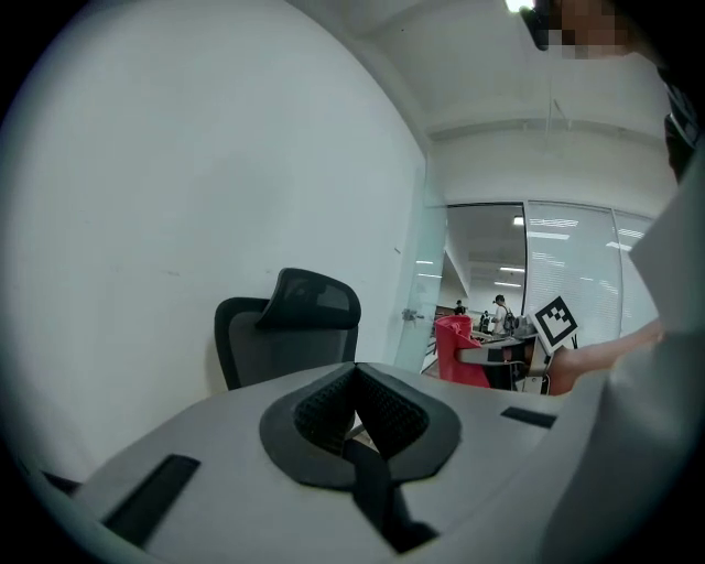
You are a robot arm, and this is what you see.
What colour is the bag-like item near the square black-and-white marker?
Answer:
Red
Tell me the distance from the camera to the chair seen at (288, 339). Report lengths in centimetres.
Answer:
47.1 centimeters.
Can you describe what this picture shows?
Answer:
A fisheye view from a gripper shows an office room with a mesh-backed chair against a plain wall, a doorway with people beyond it, and someone's arm near another device carrying a square marker.
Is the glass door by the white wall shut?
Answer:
No, it's open.
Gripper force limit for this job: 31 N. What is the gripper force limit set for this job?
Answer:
31 N
